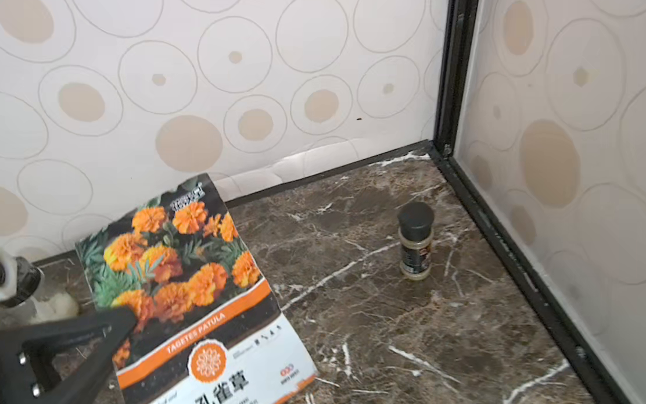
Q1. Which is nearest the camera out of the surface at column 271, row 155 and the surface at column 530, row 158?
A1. surface at column 530, row 158

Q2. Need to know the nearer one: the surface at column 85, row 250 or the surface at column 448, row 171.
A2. surface at column 85, row 250

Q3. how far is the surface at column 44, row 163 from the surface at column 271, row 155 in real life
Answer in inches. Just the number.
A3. 14.0

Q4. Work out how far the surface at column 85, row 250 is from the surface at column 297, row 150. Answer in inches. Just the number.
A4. 17.9

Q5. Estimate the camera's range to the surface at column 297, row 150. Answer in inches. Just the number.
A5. 27.6

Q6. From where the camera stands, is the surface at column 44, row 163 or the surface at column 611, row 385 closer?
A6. surface at column 611, row 385

